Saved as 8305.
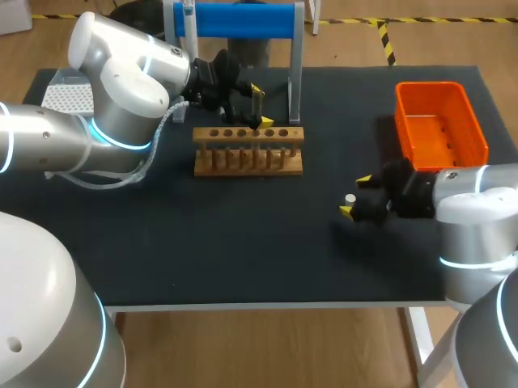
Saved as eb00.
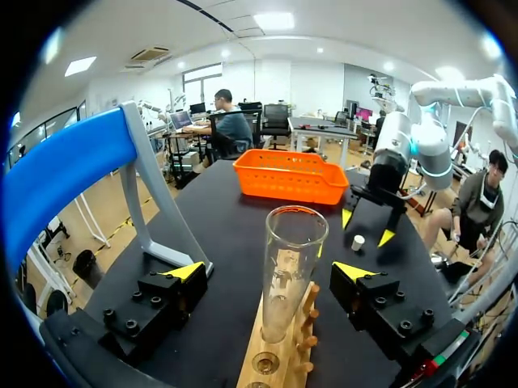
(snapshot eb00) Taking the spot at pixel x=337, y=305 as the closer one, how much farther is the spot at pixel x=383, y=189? 8.2 centimetres more distance.
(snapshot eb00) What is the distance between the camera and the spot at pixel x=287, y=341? 15.8 centimetres.
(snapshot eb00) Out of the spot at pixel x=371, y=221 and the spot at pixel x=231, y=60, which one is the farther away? My answer is the spot at pixel x=231, y=60.
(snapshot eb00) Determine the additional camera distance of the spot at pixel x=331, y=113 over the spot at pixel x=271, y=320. Looks like 420.2 centimetres.
